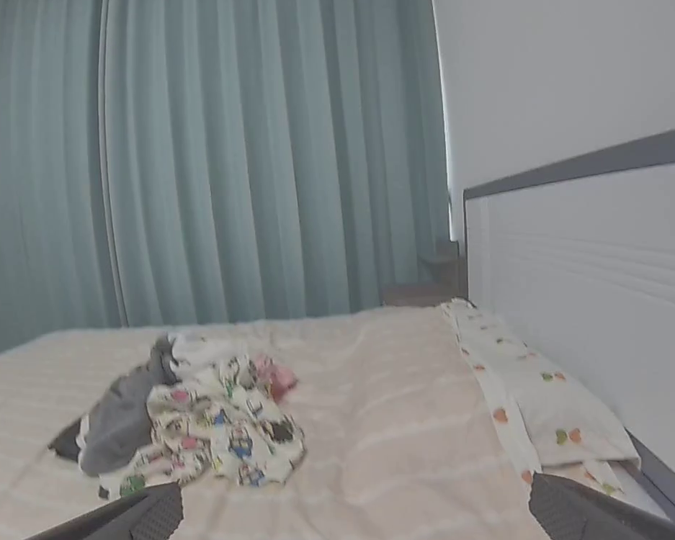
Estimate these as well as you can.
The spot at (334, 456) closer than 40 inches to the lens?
yes
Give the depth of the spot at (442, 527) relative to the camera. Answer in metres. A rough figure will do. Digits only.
0.36
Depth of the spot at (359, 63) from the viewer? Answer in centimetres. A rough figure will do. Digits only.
165
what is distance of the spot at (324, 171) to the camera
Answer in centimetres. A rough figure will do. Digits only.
170
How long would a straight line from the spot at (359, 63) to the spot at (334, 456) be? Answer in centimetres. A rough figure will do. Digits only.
169
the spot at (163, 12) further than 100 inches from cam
no
